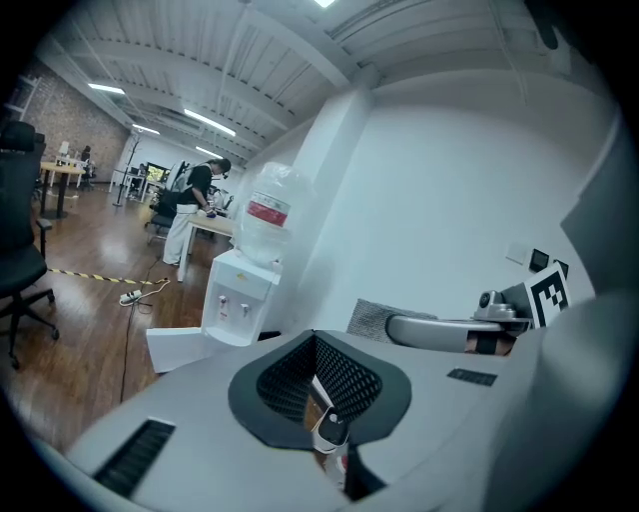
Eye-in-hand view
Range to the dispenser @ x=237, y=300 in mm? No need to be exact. The dispenser @ x=237, y=300 sits about 587 millimetres away.
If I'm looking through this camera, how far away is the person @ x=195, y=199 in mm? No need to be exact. About 1376 millimetres from the camera.
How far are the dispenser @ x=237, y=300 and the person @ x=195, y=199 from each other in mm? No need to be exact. About 1534 millimetres apart.
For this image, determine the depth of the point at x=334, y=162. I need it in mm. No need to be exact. About 1036 millimetres from the camera.
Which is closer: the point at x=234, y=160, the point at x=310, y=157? The point at x=310, y=157 is nearer.
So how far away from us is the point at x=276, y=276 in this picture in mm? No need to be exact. I'd estimate 649 millimetres.
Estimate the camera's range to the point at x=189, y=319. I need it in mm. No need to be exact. Somewhere near 977 millimetres.
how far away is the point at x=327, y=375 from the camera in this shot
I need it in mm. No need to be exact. About 82 millimetres.
